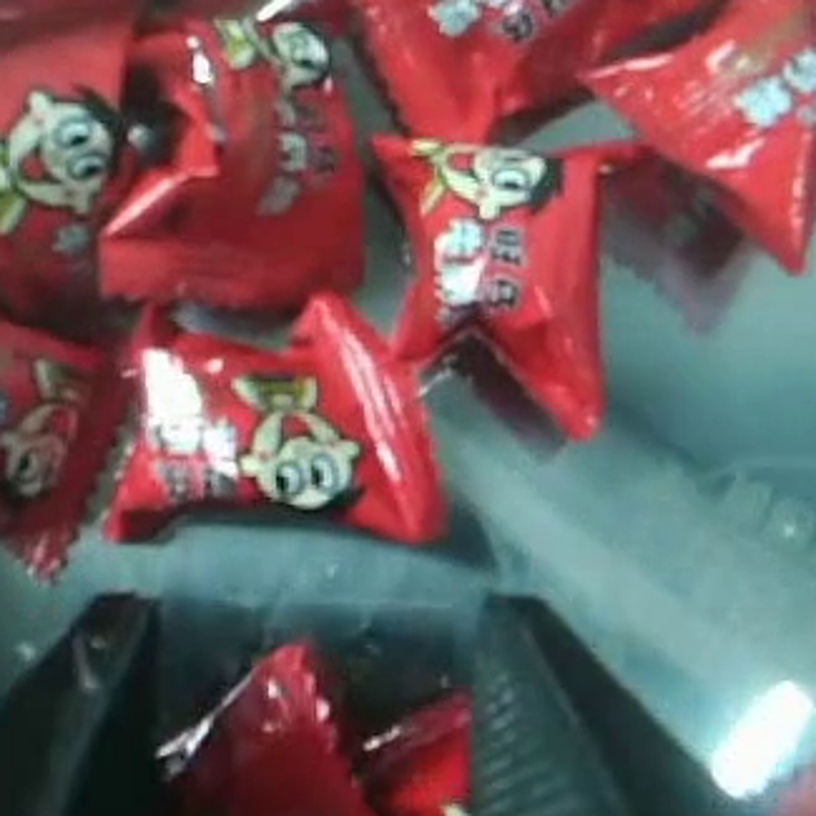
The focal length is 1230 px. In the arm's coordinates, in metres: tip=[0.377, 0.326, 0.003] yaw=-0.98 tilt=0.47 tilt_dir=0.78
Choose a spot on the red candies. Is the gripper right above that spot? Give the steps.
Red candies: at (282, 809)
Where the gripper would land: (322, 685)
Gap right in the image ≈ -0.004 m
Gap up in the image ≈ -0.011 m
Image right, in the arm's axes = (cos(yaw), sin(yaw)) = (cos(-0.98), sin(-0.98)) = (0.557, -0.830)
Image up, in the arm's axes = (-sin(yaw), cos(yaw)) = (0.830, 0.557)
Move = gap right × image right + gap up × image up = -0.004 × (0.557, -0.830) + (-0.011) × (0.830, 0.557) = (-0.011, -0.003) m
Target = tip + move = (0.377, 0.326) + (-0.011, -0.003) = (0.366, 0.323) m
Length of the move = √((-0.011)² + (-0.003)²) = 0.011 m
Lined up (within 0.02 m)? 0.011 < 0.02, so yes
